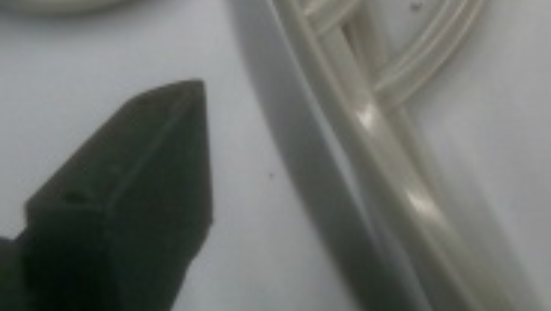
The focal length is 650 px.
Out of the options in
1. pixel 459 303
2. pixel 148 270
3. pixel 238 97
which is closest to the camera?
pixel 148 270

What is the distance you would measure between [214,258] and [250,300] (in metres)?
0.011

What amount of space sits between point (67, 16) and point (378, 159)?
0.079m

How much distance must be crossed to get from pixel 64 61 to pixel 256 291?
6.7 cm

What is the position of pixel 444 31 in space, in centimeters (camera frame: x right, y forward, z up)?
(4.0, 14.9, 2.9)

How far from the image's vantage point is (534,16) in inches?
5.97

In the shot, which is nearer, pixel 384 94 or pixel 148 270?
pixel 148 270

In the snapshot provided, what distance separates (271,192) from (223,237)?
0.013 m

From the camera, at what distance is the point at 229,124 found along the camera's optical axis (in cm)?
14.5

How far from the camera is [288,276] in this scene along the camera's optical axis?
0.438 ft

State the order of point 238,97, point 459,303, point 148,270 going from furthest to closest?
point 238,97
point 459,303
point 148,270

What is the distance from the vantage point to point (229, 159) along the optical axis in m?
0.142

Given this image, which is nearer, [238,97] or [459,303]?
[459,303]

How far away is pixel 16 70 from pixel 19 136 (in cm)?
1.6

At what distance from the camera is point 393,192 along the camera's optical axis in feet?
0.438

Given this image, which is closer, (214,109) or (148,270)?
(148,270)

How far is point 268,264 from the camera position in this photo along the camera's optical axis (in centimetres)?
13.4

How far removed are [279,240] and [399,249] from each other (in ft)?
0.080

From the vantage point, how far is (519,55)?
148 mm

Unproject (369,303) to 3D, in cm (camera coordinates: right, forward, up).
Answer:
(1.9, 13.1, -2.9)

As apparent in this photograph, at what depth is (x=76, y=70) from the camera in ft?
0.492

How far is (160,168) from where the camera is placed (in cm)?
8.1

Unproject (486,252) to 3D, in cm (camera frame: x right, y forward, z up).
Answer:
(4.4, 13.3, -2.0)
